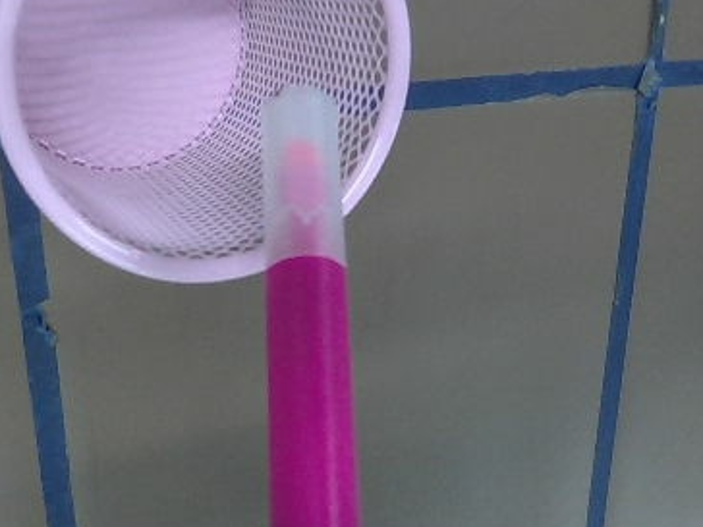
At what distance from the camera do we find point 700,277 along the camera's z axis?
407 mm

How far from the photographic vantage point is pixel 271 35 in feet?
0.83

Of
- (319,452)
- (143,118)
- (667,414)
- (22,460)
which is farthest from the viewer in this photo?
(667,414)

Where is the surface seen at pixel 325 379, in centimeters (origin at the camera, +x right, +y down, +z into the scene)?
(-0.5, 2.0, 15.8)

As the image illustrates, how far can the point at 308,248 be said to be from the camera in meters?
0.17

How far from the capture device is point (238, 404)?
1.066 ft

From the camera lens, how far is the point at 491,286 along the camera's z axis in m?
0.36

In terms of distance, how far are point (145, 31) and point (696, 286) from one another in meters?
0.27

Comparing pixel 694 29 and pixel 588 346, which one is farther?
pixel 588 346

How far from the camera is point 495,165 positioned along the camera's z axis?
341 mm

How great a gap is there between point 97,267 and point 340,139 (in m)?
0.11

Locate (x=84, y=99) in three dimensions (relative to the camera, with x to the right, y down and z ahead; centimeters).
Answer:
(-8.0, -4.9, 26.3)

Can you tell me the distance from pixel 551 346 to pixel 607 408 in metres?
0.05

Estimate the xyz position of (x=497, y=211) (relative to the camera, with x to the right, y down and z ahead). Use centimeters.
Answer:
(5.5, -2.0, 34.9)

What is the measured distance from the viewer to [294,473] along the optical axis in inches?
5.88

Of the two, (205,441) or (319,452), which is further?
(205,441)

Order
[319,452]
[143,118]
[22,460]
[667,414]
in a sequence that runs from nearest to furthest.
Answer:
1. [319,452]
2. [143,118]
3. [22,460]
4. [667,414]

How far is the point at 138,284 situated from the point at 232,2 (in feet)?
0.31

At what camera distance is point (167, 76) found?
27.1cm

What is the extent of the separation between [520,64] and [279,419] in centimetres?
21.5

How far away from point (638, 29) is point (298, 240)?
0.751ft

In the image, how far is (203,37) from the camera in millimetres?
271
